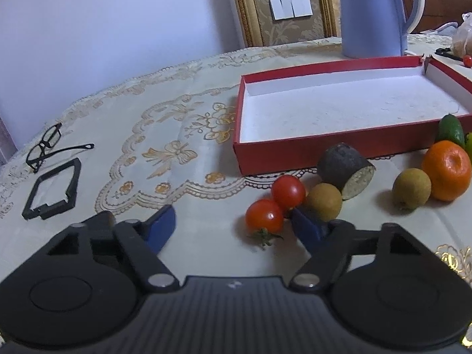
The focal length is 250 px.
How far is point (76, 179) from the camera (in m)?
0.270
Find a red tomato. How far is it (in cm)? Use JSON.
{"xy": [288, 191], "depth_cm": 16.3}
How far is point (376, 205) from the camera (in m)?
0.153
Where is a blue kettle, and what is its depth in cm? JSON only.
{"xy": [375, 26], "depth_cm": 37.2}
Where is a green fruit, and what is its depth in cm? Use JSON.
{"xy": [447, 122], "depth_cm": 14.4}
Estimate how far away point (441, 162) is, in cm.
12.6
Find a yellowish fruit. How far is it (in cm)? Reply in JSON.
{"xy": [323, 198], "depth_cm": 14.8}
